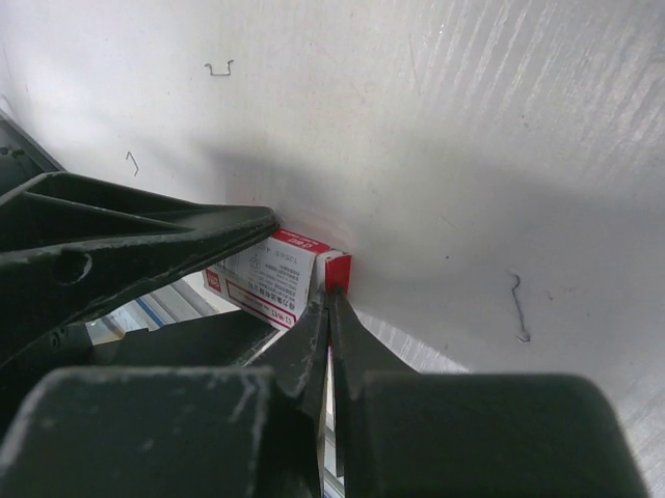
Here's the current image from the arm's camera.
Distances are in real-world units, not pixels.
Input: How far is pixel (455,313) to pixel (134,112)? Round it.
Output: 20 cm
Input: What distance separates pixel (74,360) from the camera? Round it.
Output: 15 cm
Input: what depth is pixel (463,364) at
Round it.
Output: 13 cm
